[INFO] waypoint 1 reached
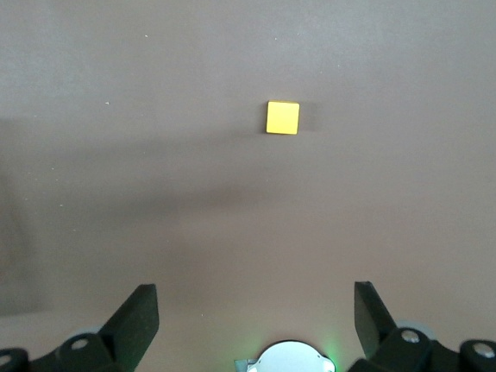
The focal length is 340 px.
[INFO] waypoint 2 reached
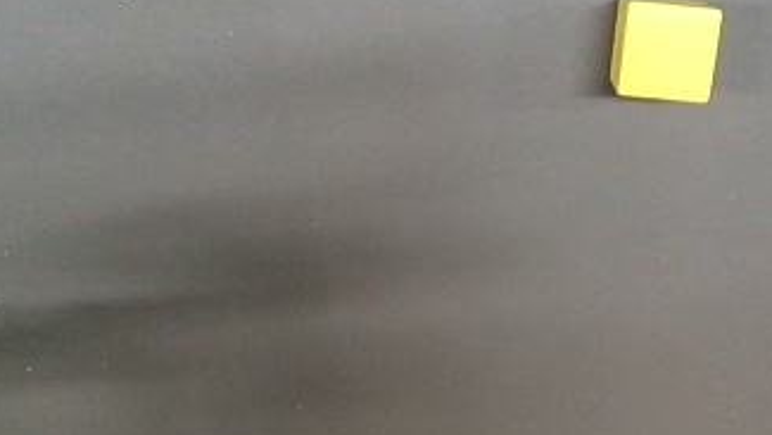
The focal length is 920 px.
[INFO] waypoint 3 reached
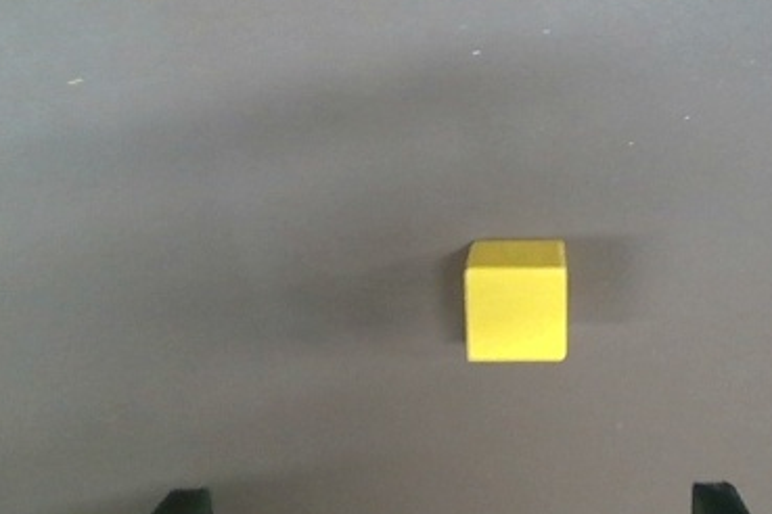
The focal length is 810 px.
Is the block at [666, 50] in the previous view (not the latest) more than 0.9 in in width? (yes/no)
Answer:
yes
